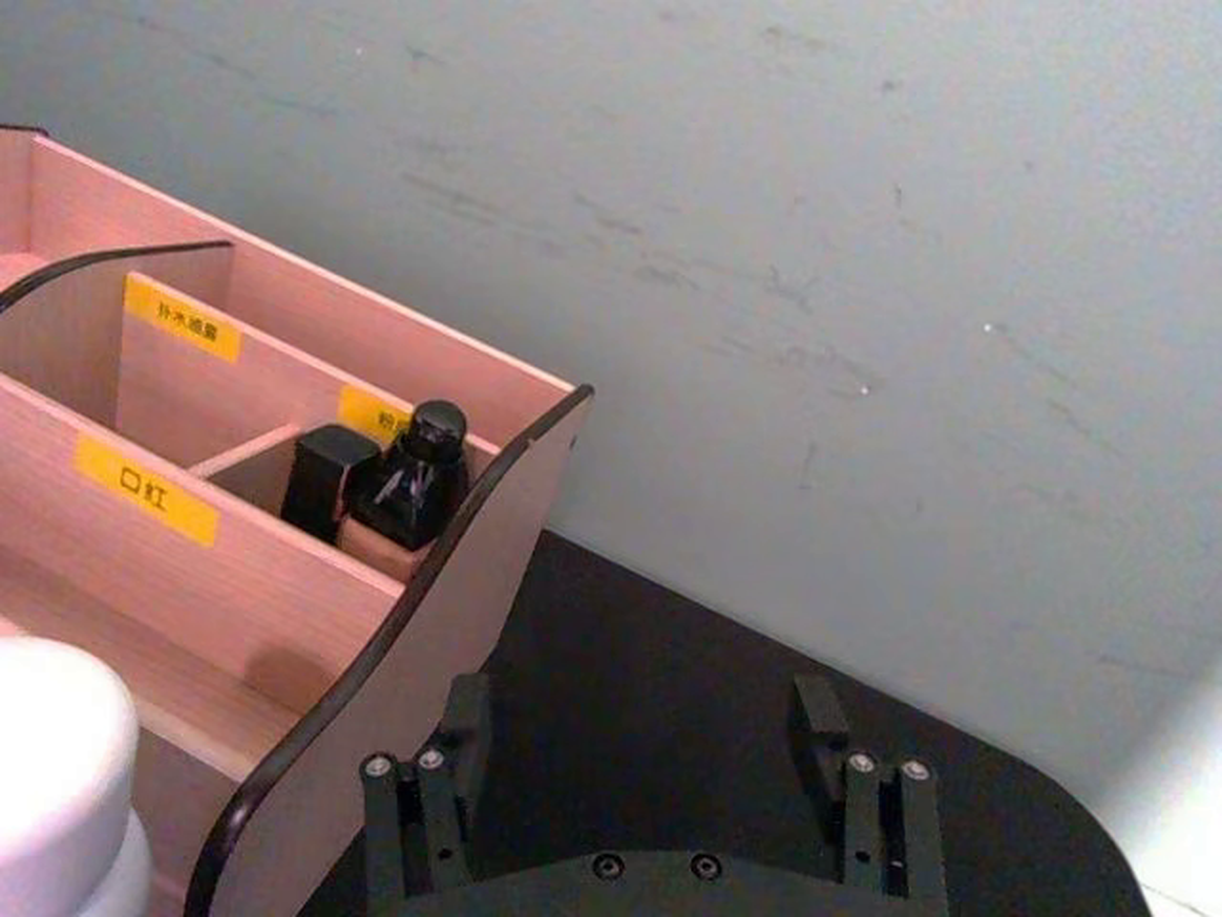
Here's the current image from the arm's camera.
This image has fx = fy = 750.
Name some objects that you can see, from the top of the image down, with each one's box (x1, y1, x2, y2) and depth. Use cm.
pink wooden organizer: [0, 128, 592, 917], 27.6 cm
black glass bottle: [351, 401, 468, 550], 21.7 cm
white bottle: [0, 636, 151, 917], 9.4 cm

